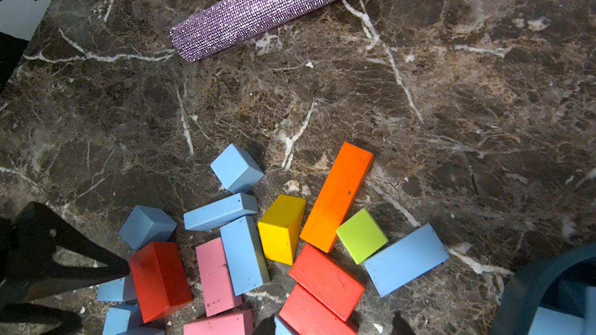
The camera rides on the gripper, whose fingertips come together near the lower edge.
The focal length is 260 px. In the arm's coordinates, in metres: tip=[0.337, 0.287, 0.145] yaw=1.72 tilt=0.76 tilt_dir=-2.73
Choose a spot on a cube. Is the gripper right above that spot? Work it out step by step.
Cube: at (235, 168)
Where the gripper would land: (368, 290)
Error right in the image ≈ -0.114 m
Error up in the image ≈ 0.097 m
Image right, in the arm's axes = (cos(yaw), sin(yaw)) = (cos(1.72), sin(1.72)) = (-0.149, 0.989)
Image up, in the arm's axes = (-sin(yaw), cos(yaw)) = (-0.989, -0.149)
Move = error right × image right + error up × image up = -0.114 × (-0.149, 0.989) + 0.097 × (-0.989, -0.149) = (-0.079, -0.127) m
Goal = tip + move = (0.337, 0.287) + (-0.079, -0.127) = (0.258, 0.160) m
Length of the move = √((-0.079)² + (-0.127)²) = 0.150 m
Lined up (within 0.02 m)? 0.150 ≥ 0.02, so no
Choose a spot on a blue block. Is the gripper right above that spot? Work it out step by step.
Blue block: at (416, 254)
Where the gripper would land: (368, 290)
Error right in the image ≈ 0.040 m
Error up in the image ≈ 0.027 m
Image right, in the arm's axes = (cos(yaw), sin(yaw)) = (cos(1.72), sin(1.72)) = (-0.149, 0.989)
Image up, in the arm's axes = (-sin(yaw), cos(yaw)) = (-0.989, -0.149)
Move = error right × image right + error up × image up = 0.040 × (-0.149, 0.989) + 0.027 × (-0.989, -0.149) = (-0.033, 0.036) m
Goal = tip + move = (0.337, 0.287) + (-0.033, 0.036) = (0.304, 0.323) m
Length of the move = √((-0.033)² + 0.036²) = 0.049 m
Lined up (within 0.02 m)? 0.049 ≥ 0.02, so no
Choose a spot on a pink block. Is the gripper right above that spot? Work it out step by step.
Pink block: at (220, 300)
Where the gripper would land: (368, 290)
Error right in the image ≈ -0.130 m
Error up in the image ≈ -0.010 m
Image right, in the arm's axes = (cos(yaw), sin(yaw)) = (cos(1.72), sin(1.72)) = (-0.149, 0.989)
Image up, in the arm's axes = (-sin(yaw), cos(yaw)) = (-0.989, -0.149)
Move = error right × image right + error up × image up = -0.130 × (-0.149, 0.989) + (-0.010) × (-0.989, -0.149) = (0.029, -0.127) m
Goal = tip + move = (0.337, 0.287) + (0.029, -0.127) = (0.366, 0.160) m
Length of the move = √(0.029² + (-0.127)²) = 0.130 m
Lined up (within 0.02 m)? 0.130 ≥ 0.02, so no
